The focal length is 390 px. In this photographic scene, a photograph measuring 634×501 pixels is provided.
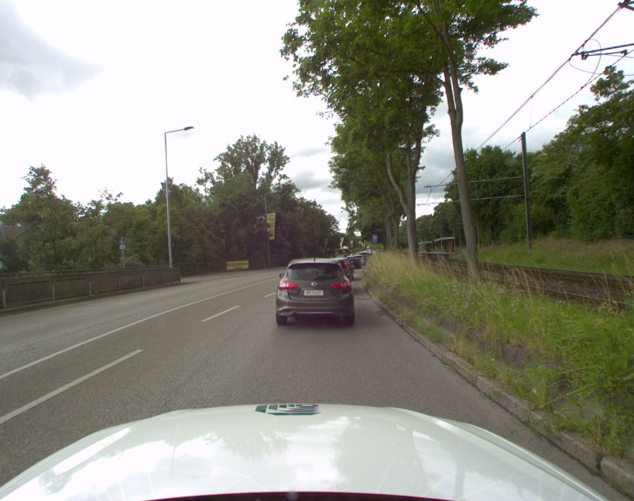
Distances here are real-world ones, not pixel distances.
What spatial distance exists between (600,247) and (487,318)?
26635 millimetres

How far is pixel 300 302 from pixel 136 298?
9.87m

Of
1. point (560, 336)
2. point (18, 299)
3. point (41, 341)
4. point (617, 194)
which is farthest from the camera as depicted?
point (617, 194)

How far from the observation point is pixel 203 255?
134 ft

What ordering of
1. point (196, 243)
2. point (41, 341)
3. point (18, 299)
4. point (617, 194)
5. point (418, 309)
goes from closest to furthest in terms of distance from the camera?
point (41, 341)
point (418, 309)
point (18, 299)
point (617, 194)
point (196, 243)

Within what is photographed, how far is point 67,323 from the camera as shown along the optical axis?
8880 millimetres

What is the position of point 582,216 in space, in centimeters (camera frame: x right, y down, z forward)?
(1863, -233, 2947)

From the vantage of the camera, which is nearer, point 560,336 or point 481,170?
point 560,336

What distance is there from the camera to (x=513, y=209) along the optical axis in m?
45.1

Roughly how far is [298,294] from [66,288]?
10426 millimetres

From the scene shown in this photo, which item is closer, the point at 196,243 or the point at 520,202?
the point at 196,243

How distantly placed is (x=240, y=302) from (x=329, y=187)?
1750 cm

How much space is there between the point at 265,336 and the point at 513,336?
431 centimetres

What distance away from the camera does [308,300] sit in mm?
8169

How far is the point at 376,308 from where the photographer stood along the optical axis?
1161cm

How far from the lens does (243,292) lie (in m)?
16.9

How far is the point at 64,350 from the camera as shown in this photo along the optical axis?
6.15 meters

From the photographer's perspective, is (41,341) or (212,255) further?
(212,255)

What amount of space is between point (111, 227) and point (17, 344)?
29729 millimetres

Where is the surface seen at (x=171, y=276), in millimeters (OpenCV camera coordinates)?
(-8816, 1526, 22330)

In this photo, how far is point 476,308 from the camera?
638 centimetres

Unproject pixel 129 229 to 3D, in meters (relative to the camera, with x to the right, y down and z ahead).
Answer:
(-16.39, -1.80, 32.04)

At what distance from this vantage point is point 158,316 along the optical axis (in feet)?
33.3
